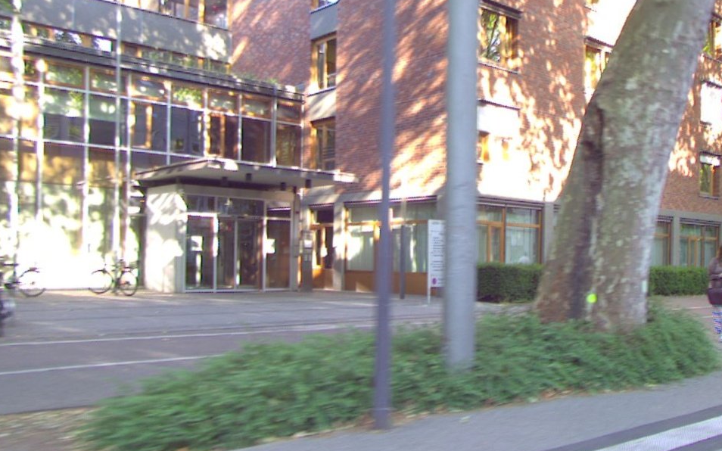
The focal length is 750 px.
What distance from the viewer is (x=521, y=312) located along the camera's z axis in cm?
854

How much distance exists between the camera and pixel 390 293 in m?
5.27

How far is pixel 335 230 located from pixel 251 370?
20891 millimetres

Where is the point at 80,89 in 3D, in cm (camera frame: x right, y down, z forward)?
(-867, -403, 2353)

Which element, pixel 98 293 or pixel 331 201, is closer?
pixel 98 293

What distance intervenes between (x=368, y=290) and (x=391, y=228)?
1938 cm

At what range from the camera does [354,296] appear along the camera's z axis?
859 inches

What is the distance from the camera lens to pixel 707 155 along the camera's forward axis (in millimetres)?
33093

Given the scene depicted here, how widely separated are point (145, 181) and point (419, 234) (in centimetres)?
904

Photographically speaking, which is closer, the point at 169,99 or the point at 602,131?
the point at 602,131

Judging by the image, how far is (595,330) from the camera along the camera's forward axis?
7.51 metres

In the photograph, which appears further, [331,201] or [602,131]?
[331,201]

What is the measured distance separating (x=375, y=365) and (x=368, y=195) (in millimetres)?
19709

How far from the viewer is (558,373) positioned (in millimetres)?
6642

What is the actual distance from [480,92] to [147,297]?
15049 millimetres

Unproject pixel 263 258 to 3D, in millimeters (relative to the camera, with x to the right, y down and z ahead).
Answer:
(-3992, 1307, 30688)

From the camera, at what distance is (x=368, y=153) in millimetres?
25809

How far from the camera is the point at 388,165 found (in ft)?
17.4

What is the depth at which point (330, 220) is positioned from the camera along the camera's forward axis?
27.6 meters

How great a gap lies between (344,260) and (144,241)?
22.6 ft

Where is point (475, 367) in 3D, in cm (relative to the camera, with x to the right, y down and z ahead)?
(99, 118, 645)

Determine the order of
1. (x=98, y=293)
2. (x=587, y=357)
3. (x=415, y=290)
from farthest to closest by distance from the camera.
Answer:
(x=415, y=290), (x=98, y=293), (x=587, y=357)

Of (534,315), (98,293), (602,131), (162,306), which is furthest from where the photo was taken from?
(98,293)
